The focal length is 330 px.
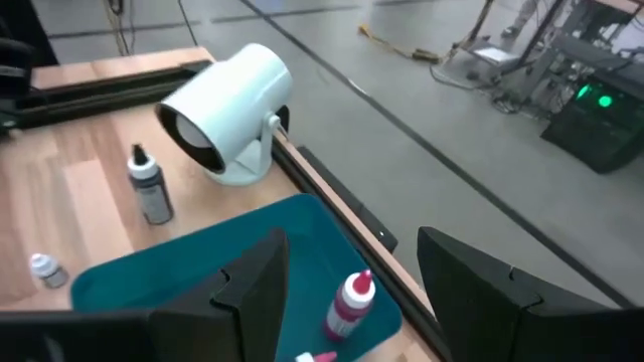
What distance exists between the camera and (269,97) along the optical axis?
416 millimetres

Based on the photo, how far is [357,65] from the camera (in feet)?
9.145

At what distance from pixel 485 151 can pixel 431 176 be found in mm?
548

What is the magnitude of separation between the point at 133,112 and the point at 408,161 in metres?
1.642

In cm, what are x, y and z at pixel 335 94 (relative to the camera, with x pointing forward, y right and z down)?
(239.9, 9.1, -65.5)

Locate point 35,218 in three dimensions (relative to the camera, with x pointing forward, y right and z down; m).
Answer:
(0.392, -0.350, 0.043)

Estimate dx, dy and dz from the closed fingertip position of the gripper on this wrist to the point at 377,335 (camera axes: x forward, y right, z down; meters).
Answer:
(0.233, 0.047, 0.142)

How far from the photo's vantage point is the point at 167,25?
9.192 feet

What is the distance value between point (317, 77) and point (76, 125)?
2172 mm

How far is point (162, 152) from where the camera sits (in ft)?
1.648

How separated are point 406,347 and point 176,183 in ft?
1.203

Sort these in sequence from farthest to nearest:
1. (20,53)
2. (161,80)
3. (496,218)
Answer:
1. (496,218)
2. (161,80)
3. (20,53)

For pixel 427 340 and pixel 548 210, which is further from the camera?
pixel 548 210

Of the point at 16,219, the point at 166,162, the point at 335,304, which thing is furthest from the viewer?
the point at 166,162

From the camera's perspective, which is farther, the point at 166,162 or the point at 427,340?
the point at 166,162

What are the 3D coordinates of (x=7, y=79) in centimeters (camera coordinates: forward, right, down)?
(34.3, -33.4, -10.9)

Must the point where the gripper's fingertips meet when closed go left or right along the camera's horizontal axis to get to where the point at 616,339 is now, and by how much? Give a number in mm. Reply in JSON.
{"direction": "right", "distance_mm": 27}

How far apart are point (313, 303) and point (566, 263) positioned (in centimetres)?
170.9

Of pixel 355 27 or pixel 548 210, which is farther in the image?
pixel 355 27

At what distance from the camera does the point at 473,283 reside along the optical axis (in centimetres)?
7.3

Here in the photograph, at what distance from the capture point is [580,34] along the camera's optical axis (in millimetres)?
2367

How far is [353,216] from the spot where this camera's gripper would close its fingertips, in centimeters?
35.8

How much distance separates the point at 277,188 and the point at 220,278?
1.379ft

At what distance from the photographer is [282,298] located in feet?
0.302

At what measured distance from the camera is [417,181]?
1.852m

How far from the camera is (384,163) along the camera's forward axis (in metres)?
1.921

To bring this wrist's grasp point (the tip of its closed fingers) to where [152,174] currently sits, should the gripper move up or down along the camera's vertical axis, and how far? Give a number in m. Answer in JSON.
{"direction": "up", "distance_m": 0.028}
